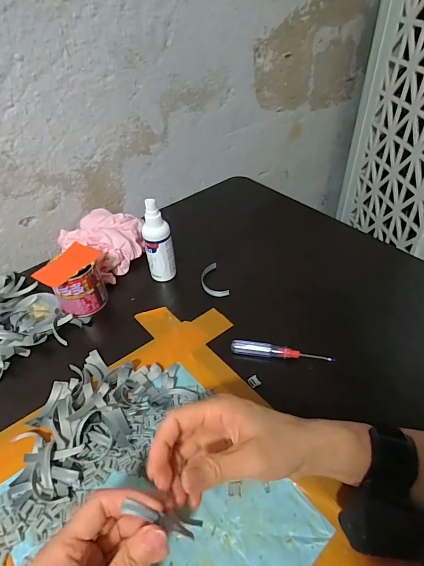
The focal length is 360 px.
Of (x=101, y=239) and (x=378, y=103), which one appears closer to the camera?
(x=101, y=239)

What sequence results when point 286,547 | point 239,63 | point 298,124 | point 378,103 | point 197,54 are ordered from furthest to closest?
1. point 298,124
2. point 378,103
3. point 239,63
4. point 197,54
5. point 286,547

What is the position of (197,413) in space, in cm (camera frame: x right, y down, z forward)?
(-1.1, 10.3, 28.2)

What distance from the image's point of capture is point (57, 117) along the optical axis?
0.504m

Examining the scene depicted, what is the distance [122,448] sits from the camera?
35.3 centimetres

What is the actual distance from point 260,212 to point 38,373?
0.446 meters

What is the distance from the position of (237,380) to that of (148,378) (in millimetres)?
104

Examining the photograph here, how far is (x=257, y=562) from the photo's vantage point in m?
0.290

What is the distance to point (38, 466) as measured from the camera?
0.336 meters

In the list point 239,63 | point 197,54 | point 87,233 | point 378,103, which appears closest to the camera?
point 87,233

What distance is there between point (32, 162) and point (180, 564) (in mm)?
518

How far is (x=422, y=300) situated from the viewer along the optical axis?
1.933 feet

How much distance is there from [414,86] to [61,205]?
660 mm

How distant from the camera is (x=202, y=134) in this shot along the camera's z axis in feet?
2.235

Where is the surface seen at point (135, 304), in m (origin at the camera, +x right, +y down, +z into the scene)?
(-0.120, 0.034, 0.554)

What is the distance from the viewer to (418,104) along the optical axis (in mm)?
647

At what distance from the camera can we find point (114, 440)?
0.357 m

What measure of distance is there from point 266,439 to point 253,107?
0.663 m

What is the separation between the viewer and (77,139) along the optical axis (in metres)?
0.538

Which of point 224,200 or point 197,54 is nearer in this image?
point 197,54

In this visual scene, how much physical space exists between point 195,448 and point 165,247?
0.281 meters

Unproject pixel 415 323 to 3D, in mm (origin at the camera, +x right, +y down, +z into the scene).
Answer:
(349, 69, 609)

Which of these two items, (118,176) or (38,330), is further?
(118,176)
